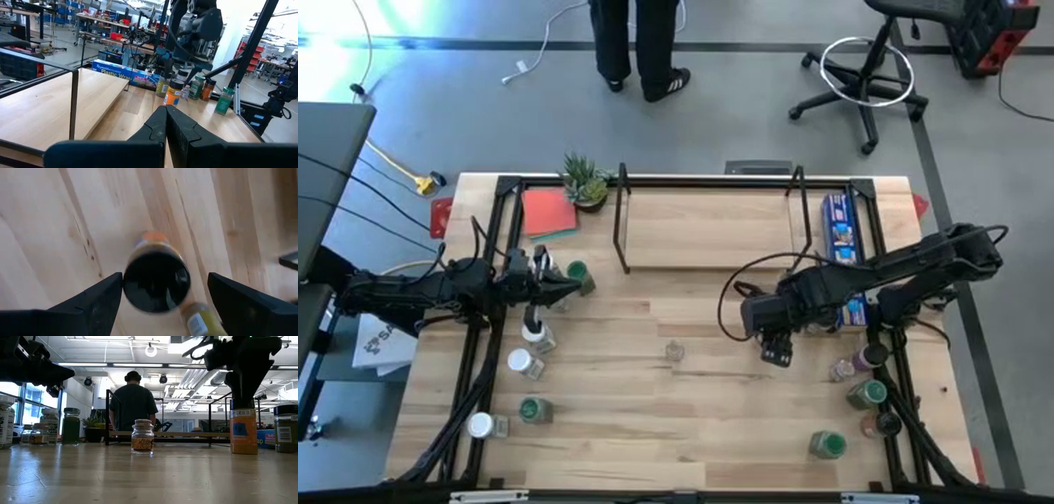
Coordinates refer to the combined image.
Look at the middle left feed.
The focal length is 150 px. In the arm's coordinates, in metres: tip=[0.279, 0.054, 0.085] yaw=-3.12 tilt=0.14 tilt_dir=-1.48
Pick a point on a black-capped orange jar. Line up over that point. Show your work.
Black-capped orange jar: pixel (156, 277)
Going straight down, the gripper lands at: (166, 278)
Gap right in the picture ≈ -0.007 m
Gap up in the picture ≈ 0.003 m
Picture right, in the arm's axes = (cos(yaw), sin(yaw)) = (cos(-3.12), sin(-3.12)) = (-1.000, -0.022)
Picture up, in the arm's axes = (-sin(yaw), cos(yaw)) = (0.022, -1.000)
Move = gap right * picture right + gap up * picture up = -0.007 * (-1.000, -0.022) + 0.003 * (0.022, -1.000) = (0.007, -0.003) m
Target = tip + move = (0.279, 0.054) + (0.007, -0.003) = (0.286, 0.051) m
Distance to move = sqrt(0.007^2 + (-0.003)^2) = 0.008 m
Already lined up (within 0.02 m)? 0.008 < 0.02, so yes
